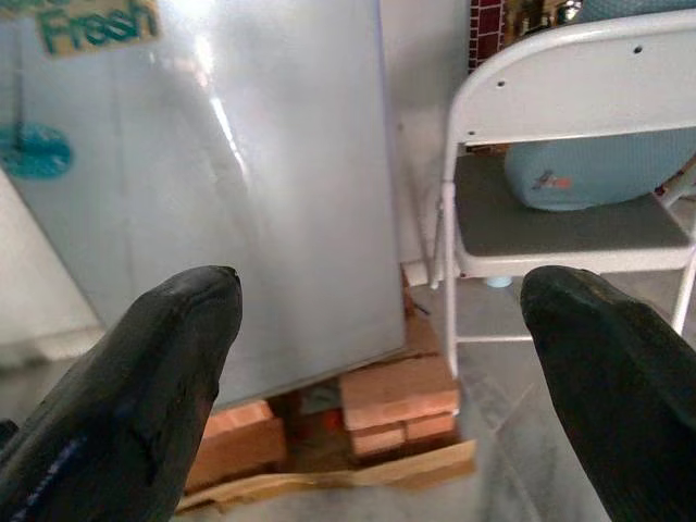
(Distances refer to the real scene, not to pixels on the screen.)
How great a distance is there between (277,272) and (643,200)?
0.679 m

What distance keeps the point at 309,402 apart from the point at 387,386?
249 millimetres

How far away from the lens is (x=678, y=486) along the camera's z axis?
0.196 feet

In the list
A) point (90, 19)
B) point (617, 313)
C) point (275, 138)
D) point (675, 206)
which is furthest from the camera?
point (675, 206)

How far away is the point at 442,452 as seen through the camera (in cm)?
79.9

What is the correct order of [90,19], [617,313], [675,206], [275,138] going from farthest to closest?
1. [675,206]
2. [275,138]
3. [90,19]
4. [617,313]

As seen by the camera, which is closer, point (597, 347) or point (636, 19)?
point (597, 347)

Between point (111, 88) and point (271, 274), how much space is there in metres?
0.298

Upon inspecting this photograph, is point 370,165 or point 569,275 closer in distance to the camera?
point 569,275

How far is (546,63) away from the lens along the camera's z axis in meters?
0.522

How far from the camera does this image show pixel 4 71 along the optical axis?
0.416 meters

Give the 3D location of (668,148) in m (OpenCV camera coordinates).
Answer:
(0.488, -0.161, 0.666)

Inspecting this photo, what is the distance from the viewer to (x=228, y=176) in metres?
0.533

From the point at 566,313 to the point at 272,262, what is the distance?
55.2cm

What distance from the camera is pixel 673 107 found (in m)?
0.581

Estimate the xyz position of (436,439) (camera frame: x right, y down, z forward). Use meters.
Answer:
(0.166, 0.347, 0.819)

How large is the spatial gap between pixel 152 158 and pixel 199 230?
0.105 metres

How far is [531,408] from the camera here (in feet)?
2.970

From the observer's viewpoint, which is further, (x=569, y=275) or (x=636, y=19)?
(x=636, y=19)

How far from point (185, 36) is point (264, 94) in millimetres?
96

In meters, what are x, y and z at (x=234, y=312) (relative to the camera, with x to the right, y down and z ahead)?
(-0.024, 0.012, 0.092)

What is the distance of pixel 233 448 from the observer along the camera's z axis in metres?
0.847

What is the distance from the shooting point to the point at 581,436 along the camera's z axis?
0.259 feet
